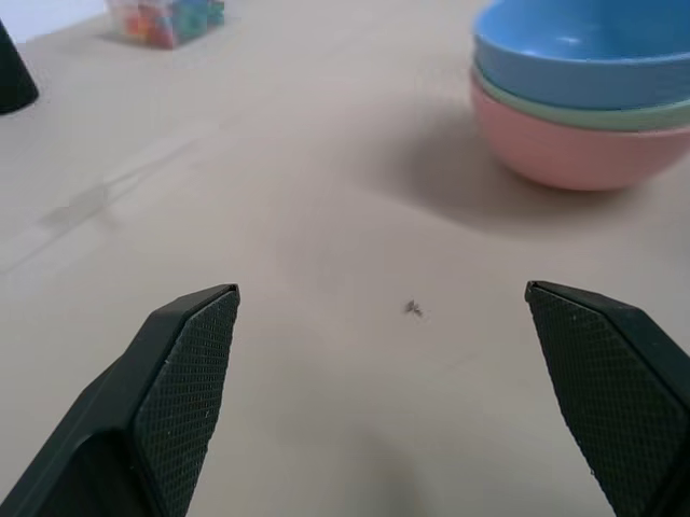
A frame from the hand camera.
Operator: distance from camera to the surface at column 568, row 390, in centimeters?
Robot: 8.4 centimeters.
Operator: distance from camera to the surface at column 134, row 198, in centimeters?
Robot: 28.6 centimeters.
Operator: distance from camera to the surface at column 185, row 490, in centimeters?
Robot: 6.9 centimeters.
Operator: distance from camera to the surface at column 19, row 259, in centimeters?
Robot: 25.1 centimeters.
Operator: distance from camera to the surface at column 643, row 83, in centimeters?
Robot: 17.5 centimeters.
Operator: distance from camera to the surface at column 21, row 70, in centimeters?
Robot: 39.9 centimeters.
